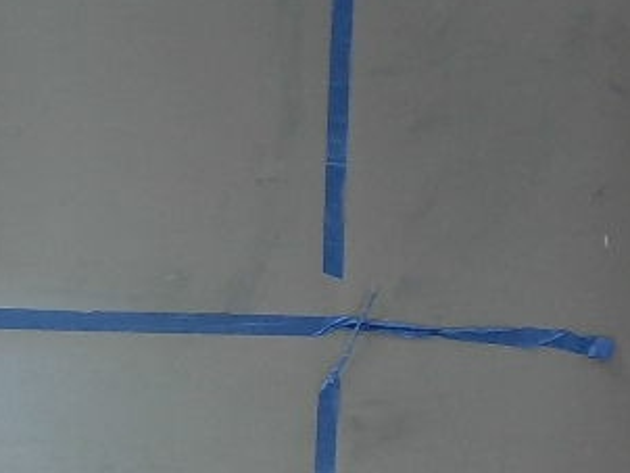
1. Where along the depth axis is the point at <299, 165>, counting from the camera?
about 46 cm
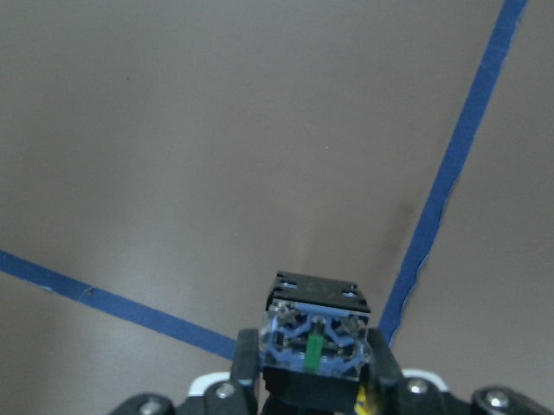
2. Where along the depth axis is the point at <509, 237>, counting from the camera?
about 18 cm
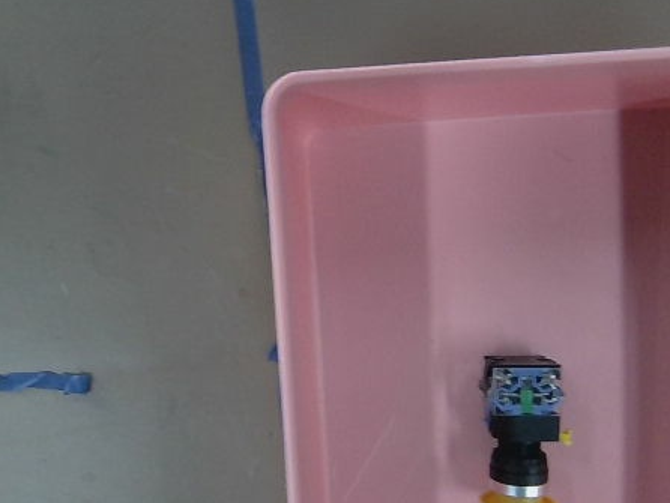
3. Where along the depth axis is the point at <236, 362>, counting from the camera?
about 36 cm
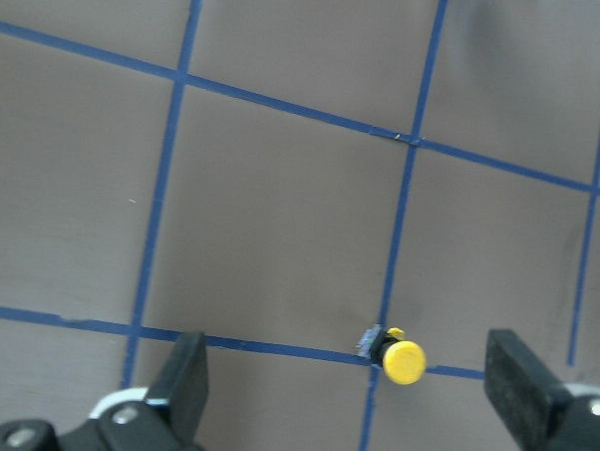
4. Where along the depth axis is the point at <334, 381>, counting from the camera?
about 47 cm
